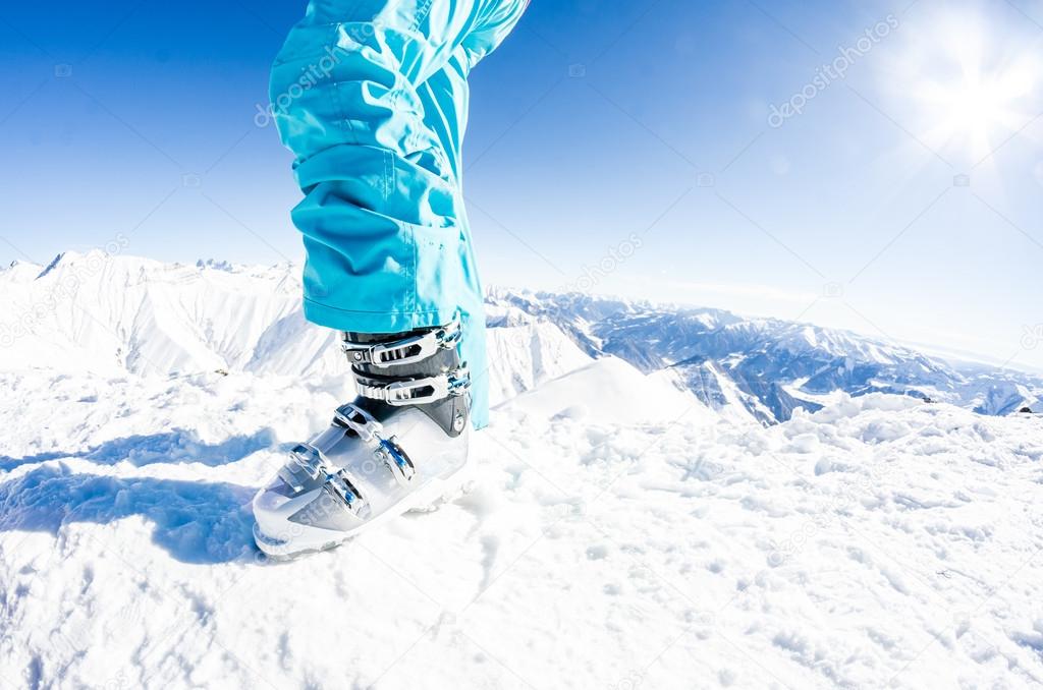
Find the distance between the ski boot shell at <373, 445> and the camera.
Approximately 0.65m
